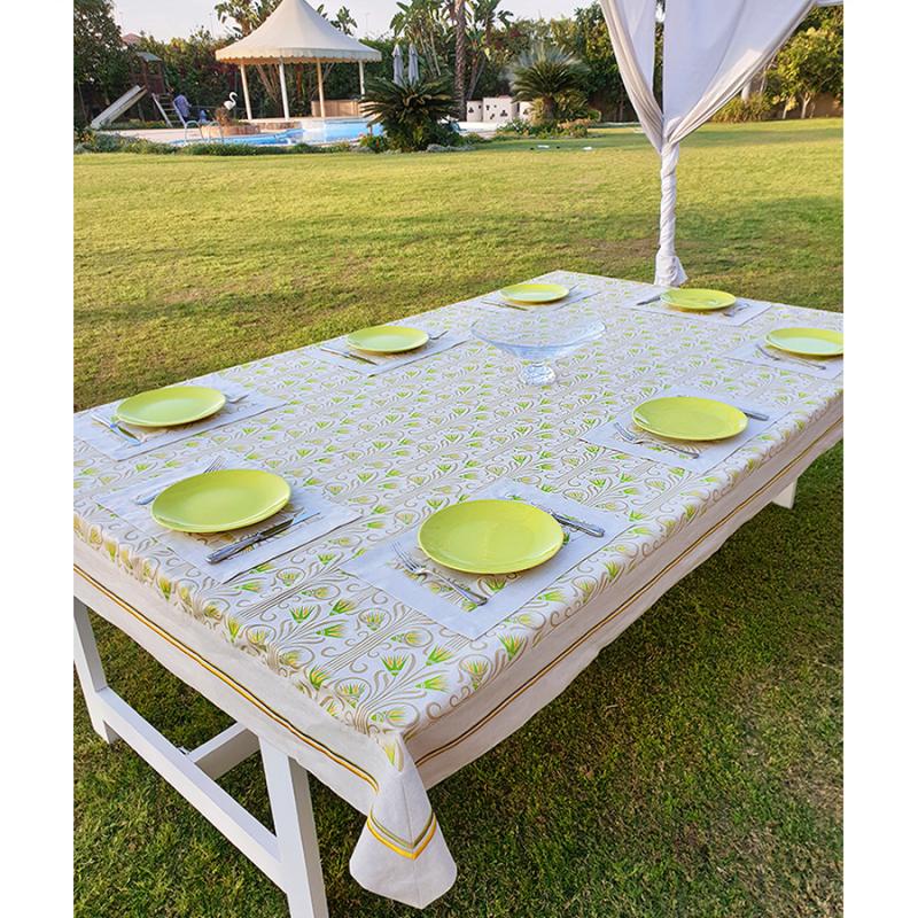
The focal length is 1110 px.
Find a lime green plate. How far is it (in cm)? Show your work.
Position in the image: (490, 536)
Opposite edges: (418, 537), (563, 536)
Apparent size = √((563 − 418)² + (537 − 536)²) = 145 px
Actual size ≈ 26.3 cm
Depth = focal length × actual size / apparent size = 1110 × 26.3 / 145 = 201.3 cm
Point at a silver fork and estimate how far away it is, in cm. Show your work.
Position in the image: (437, 576)
Opposite edges: (395, 552), (484, 603)
Apparent size = √((484 − 395)² + (603 − 552)²) = 103 px
Actual size ≈ 18.1 cm
Depth = focal length × actual size / apparent size = 1110 × 18.1 / 103 = 195.1 cm
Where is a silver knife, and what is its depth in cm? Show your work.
Position in the image: (259, 536)
Opposite edges: (207, 560), (320, 511)
Apparent size = √((320 − 207)² + (560 − 511)²) = 123 px
Actual size ≈ 22.5 cm
Depth = focal length × actual size / apparent size = 1110 × 22.5 / 123 = 203.0 cm
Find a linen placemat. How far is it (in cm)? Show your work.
Position in the image: (485, 584)
Opposite edges: (345, 570), (630, 524)
Apparent size = √((630 − 345)² + (570 − 524)²) = 289 px
Actual size ≈ 49.8 cm
Depth = focal length × actual size / apparent size = 1110 × 49.8 / 289 = 191.3 cm
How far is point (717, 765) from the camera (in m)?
2.726
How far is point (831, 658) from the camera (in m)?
3.105
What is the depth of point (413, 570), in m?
1.952
